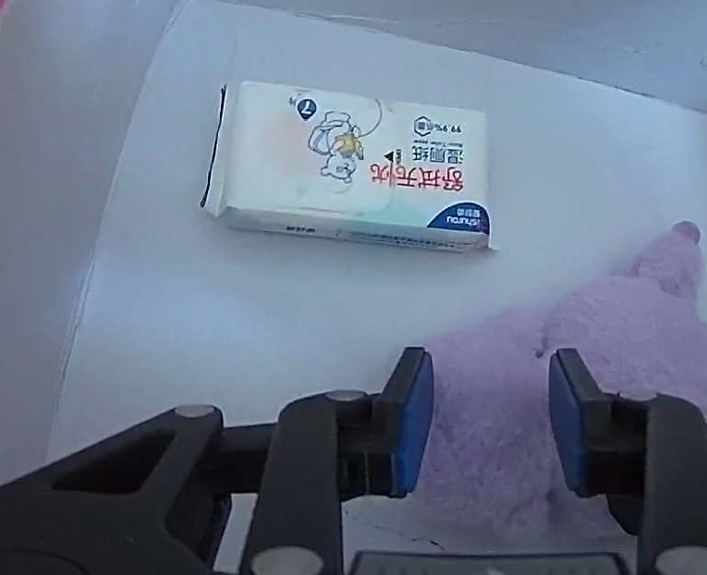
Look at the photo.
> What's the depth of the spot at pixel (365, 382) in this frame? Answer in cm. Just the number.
20.0
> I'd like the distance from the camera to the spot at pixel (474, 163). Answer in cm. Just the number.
20.0
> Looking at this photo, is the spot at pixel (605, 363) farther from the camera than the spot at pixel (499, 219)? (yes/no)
No.
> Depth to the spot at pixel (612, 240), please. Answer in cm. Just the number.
22.3
